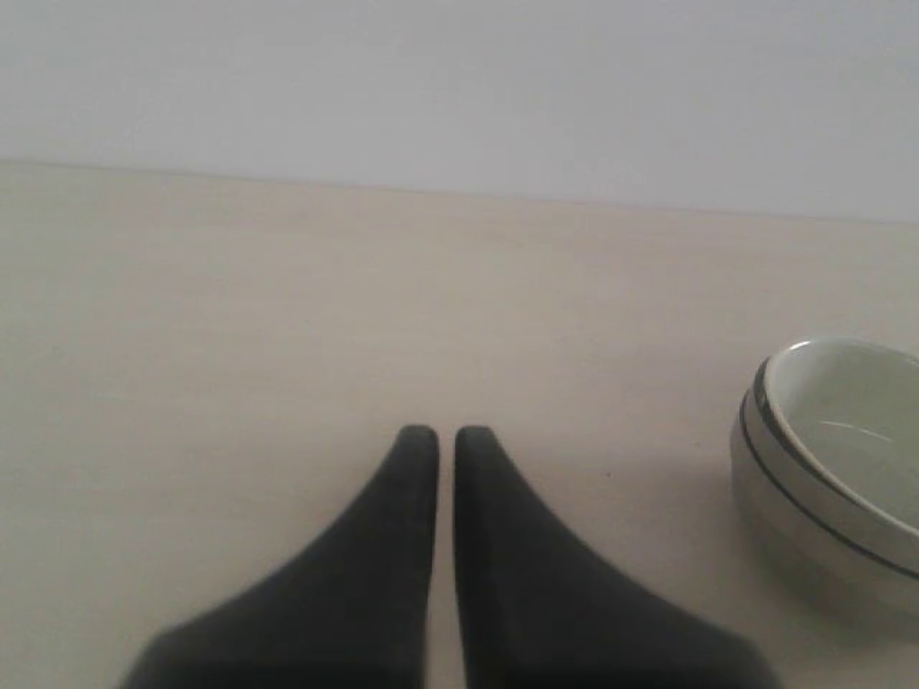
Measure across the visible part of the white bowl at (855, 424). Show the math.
Actual size ≈ 12.2 cm
Edges: (824, 339), (824, 603)
Size in the image = 603 − 339 = 264 px
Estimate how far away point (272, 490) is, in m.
0.355
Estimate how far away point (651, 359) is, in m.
0.482
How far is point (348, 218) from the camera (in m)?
0.623
